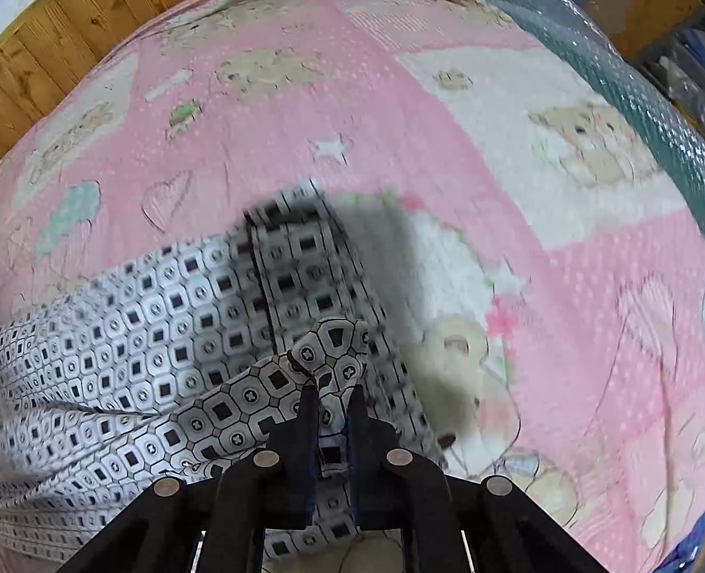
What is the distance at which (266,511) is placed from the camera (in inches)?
2.38

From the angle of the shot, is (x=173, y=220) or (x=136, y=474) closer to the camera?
(x=136, y=474)

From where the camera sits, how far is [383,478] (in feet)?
0.231

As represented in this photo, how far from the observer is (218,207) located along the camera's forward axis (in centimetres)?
16.7

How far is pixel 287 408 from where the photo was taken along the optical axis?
0.384 feet

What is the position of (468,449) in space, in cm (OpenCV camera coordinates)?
(5.0, 6.7, 11.9)

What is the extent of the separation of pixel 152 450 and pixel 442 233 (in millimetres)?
170

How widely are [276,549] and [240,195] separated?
176 millimetres

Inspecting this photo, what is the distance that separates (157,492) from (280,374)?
0.223 feet

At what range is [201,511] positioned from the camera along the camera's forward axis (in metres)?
0.058

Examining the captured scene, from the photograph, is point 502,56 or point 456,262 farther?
point 502,56

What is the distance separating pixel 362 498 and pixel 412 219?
0.411 feet

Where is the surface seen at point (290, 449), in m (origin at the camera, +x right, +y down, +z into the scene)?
(-0.016, 0.044, 0.079)

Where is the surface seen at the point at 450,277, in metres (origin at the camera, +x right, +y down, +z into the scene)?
(0.045, -0.004, 0.144)

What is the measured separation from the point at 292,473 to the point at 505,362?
10.2cm

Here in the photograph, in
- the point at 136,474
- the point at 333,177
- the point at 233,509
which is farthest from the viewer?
the point at 333,177

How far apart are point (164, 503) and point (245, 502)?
21 mm

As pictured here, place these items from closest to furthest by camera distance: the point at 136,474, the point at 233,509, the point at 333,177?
1. the point at 233,509
2. the point at 136,474
3. the point at 333,177

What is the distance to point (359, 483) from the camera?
0.069m

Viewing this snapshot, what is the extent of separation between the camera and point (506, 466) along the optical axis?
11.4 centimetres

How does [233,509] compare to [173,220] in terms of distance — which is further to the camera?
[173,220]

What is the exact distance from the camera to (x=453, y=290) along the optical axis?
0.142 metres

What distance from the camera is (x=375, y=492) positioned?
6.7cm
